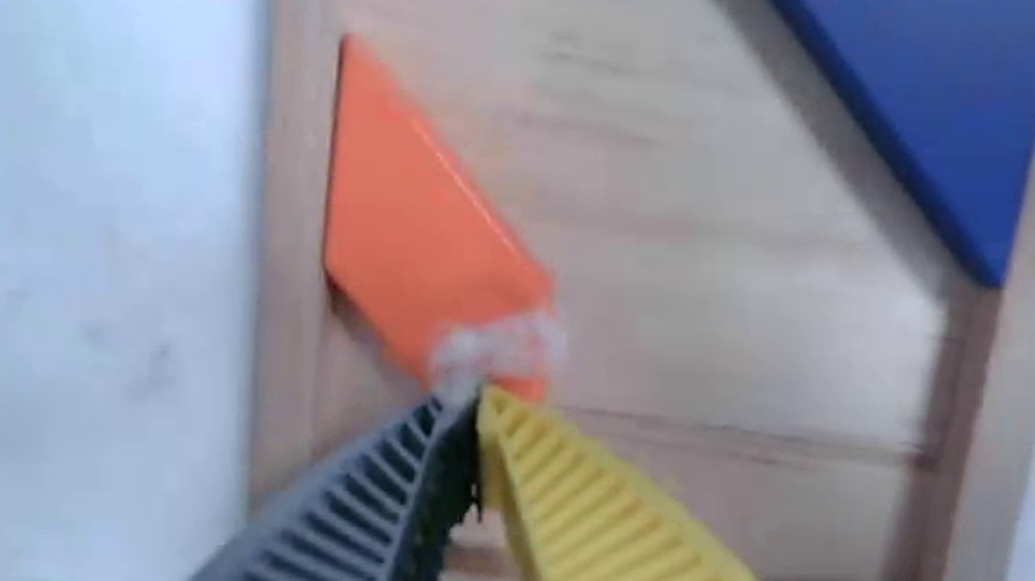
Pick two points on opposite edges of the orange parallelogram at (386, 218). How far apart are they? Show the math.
True size ≈ 2.6 cm
Edges: (324, 266), (458, 163)
Size in the image = √((458 − 324)² + (266 − 163)²) = 169 px
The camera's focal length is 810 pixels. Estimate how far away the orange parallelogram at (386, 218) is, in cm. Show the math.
Depth = focal length × true size / size in the image = 810 × 2.6 / 169 = 12.5 cm
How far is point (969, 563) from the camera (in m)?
0.131
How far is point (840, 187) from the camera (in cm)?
12.5
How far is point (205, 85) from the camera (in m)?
0.123
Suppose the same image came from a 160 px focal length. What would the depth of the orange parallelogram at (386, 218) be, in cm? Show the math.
Depth = focal length × true size / size in the image = 160 × 2.6 / 169 = 2.5 cm
